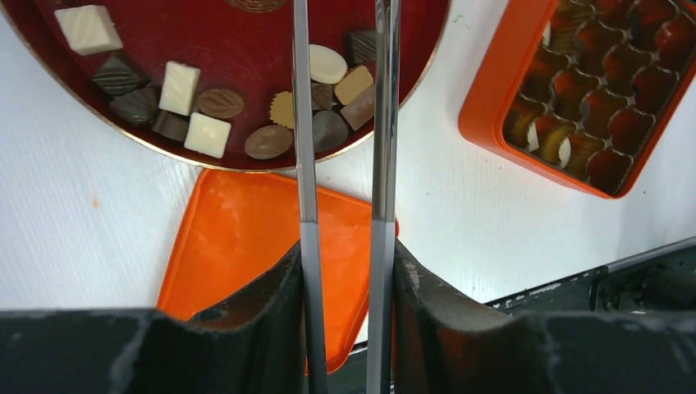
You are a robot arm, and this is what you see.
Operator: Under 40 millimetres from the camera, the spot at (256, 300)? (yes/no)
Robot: no
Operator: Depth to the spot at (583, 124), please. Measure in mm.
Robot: roughly 343 millimetres
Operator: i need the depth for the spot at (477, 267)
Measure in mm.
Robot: roughly 398 millimetres
